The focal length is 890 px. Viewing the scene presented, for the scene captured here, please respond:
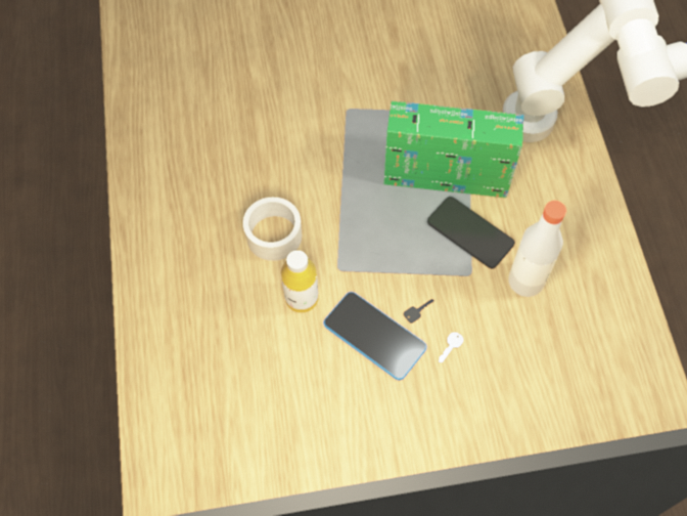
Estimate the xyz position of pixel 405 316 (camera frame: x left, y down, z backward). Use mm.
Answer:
(-99, 94, -1414)

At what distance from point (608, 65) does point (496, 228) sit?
124.0cm

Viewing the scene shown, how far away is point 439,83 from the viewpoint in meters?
1.626

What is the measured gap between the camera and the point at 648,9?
50.78 inches

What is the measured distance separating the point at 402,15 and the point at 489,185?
0.427 m

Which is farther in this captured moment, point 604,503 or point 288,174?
point 288,174

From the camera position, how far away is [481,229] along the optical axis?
147.5cm

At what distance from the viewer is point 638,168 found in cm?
233.9

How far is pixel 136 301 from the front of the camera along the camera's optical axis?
56.44 inches

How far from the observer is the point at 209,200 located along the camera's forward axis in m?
1.518

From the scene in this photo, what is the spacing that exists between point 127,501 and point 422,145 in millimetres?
696

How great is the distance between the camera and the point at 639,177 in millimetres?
2326

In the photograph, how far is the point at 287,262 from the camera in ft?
4.299

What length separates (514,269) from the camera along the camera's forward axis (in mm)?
1394

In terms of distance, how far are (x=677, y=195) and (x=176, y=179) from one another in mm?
1393

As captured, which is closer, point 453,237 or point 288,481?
point 288,481

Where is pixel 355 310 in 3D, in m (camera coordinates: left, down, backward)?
(-0.019, 0.084, -1.414)

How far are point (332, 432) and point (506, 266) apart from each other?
1.303ft

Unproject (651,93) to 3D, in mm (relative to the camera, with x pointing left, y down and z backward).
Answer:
(-465, -248, -1322)

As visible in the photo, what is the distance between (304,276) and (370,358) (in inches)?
6.71
